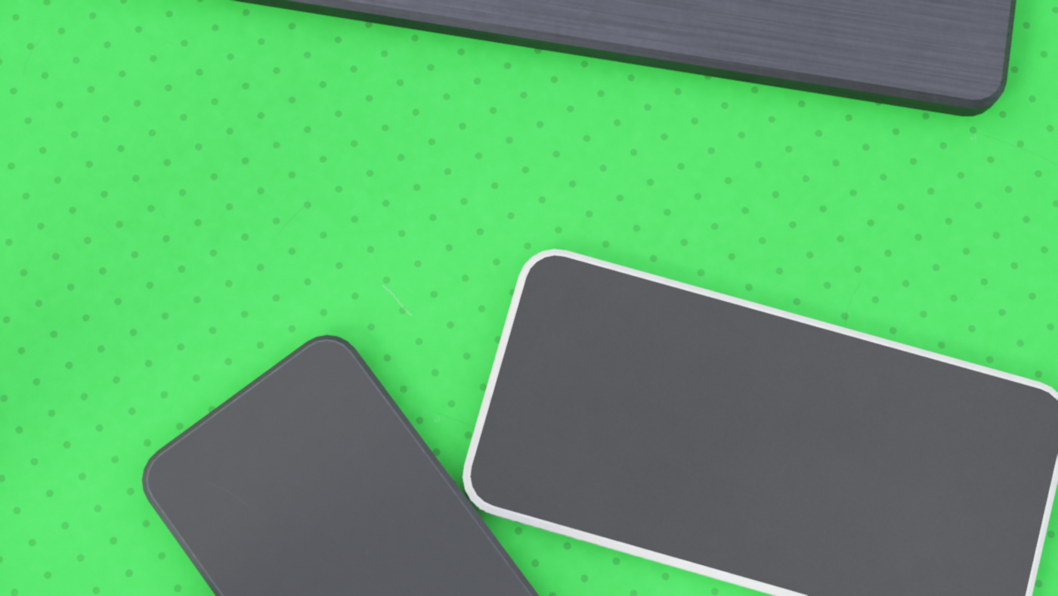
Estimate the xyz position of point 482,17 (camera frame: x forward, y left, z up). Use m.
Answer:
(0.489, 0.013, 0.079)

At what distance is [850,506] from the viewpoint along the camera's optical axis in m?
0.468

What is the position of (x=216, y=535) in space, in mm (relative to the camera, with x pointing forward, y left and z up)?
(466, 83, -64)

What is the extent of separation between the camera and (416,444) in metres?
0.470

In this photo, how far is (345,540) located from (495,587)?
4.2 centimetres

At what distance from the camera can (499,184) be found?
0.492 m

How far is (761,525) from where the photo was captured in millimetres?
467

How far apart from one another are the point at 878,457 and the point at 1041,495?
4.5cm

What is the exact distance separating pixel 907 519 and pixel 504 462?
0.109 meters

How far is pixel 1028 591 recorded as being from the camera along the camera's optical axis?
465mm

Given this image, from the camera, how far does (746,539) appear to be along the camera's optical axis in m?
0.466

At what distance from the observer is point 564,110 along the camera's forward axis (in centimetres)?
49.6

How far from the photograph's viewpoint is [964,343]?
485mm

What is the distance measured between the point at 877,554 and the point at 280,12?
0.226m

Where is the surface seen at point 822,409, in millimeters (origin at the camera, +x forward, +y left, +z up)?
(473, -80, -30)

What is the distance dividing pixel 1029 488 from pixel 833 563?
0.187 ft

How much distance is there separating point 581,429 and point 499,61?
109 mm

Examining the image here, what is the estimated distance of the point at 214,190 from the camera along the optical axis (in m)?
0.491
